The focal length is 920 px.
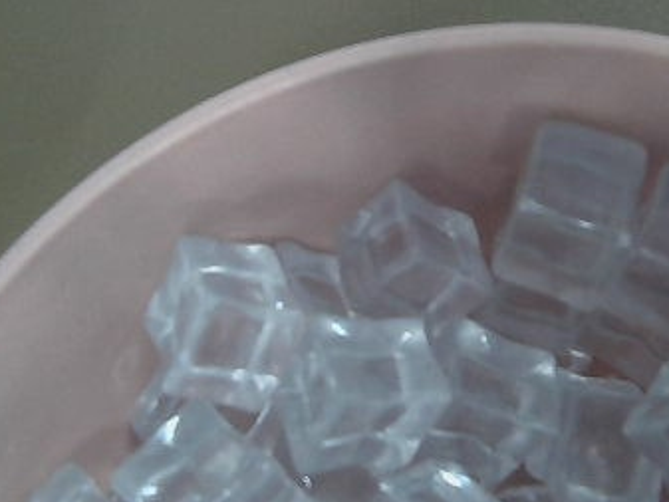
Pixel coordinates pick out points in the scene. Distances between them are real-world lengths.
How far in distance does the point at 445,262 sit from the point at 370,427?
3.3cm

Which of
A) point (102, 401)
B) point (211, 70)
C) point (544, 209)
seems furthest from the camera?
point (211, 70)

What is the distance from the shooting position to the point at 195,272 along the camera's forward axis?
0.167 metres

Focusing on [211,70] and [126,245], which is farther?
[211,70]

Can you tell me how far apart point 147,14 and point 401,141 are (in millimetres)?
138

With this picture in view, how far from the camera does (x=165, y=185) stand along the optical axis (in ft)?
0.501

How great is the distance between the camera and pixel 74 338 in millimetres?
164

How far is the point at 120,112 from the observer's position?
26.8 cm

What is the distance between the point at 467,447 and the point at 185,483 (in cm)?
5.0

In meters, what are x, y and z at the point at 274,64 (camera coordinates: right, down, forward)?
(-0.017, -0.052, 0.261)

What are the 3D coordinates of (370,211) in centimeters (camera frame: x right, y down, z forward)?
(0.7, -0.8, 17.7)

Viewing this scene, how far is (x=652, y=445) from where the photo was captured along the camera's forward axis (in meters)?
0.153

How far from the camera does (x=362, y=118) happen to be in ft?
0.507

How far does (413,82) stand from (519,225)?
1.18 inches

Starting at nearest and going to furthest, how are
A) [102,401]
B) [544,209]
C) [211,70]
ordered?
[544,209]
[102,401]
[211,70]

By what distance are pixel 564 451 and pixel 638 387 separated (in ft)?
0.058

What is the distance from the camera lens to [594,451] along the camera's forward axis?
0.533ft

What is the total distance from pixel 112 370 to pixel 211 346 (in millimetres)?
21

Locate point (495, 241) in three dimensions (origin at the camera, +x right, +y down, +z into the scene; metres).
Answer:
(0.031, -0.002, 0.174)

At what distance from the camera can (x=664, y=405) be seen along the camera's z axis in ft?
0.502

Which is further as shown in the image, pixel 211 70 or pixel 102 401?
pixel 211 70

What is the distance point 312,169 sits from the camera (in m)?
0.166
